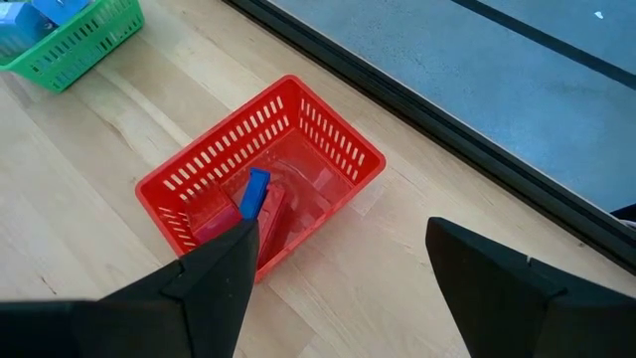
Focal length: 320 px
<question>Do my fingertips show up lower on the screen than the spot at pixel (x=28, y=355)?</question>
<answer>No</answer>
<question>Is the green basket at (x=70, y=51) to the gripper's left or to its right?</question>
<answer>Left</answer>
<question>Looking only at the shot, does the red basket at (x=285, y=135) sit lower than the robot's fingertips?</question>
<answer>No</answer>
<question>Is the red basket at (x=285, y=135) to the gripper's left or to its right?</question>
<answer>Left</answer>
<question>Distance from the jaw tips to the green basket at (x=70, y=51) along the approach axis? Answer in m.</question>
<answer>0.245 m</answer>
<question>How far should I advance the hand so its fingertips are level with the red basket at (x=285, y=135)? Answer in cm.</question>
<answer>20.3 cm</answer>
